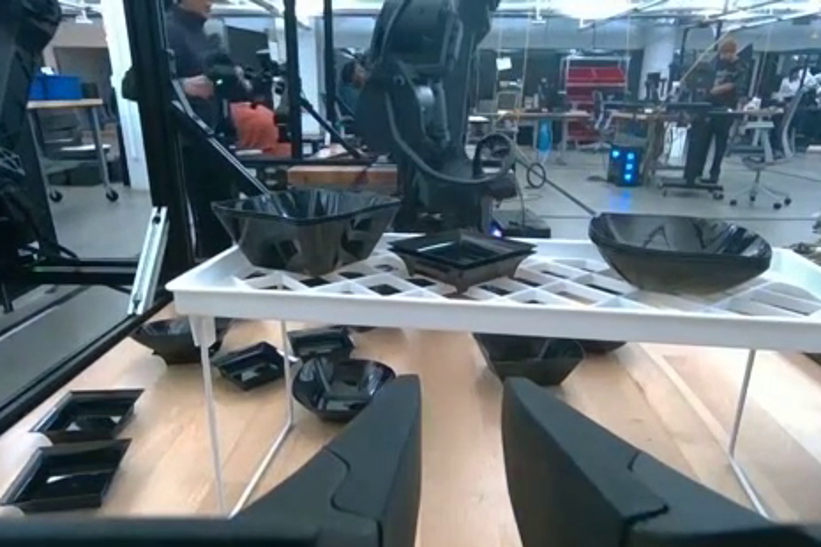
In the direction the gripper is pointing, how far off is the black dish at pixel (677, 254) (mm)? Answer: approx. 173 mm
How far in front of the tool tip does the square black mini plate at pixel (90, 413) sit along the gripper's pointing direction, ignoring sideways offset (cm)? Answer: approx. 29.8 cm
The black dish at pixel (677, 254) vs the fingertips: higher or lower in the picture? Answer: higher
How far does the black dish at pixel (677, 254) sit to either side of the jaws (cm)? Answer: 11.7 cm right
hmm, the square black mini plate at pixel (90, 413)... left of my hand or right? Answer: left
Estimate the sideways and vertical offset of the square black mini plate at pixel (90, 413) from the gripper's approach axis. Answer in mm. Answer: 264 mm left, 172 mm down
